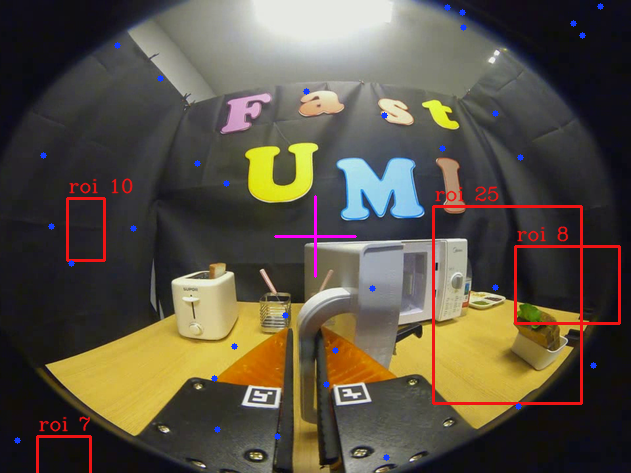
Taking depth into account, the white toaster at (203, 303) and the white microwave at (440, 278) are 55 centimeters apart.
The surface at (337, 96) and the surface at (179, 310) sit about 125 centimeters from each other.
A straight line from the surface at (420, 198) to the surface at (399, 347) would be 68 centimeters long.
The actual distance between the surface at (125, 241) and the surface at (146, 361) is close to 64 centimeters.
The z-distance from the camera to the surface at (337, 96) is 91 centimeters.
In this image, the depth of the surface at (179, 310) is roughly 38 centimeters.
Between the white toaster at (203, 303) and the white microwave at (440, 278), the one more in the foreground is the white toaster.
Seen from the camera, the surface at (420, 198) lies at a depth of 81 centimeters.
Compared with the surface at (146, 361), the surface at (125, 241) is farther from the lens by 38 centimeters.
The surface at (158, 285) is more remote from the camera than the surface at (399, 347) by 42 centimeters.
